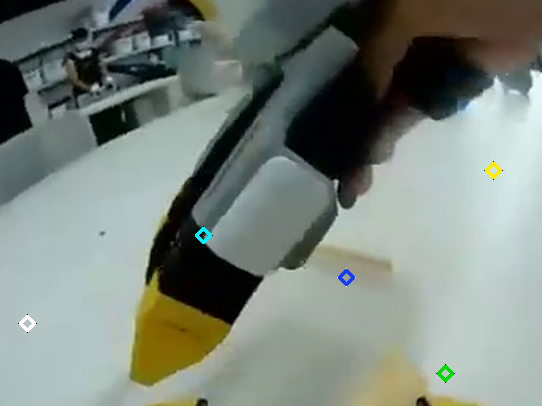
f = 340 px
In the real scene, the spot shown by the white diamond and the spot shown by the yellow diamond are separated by 619 millimetres, point to point.
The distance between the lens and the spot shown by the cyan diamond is 88 millimetres.
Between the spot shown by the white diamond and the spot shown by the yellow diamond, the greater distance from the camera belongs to the spot shown by the yellow diamond.
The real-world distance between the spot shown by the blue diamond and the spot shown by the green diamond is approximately 119 millimetres.
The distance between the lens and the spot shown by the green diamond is 173 millimetres.
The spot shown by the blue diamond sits 273 millimetres from the camera.
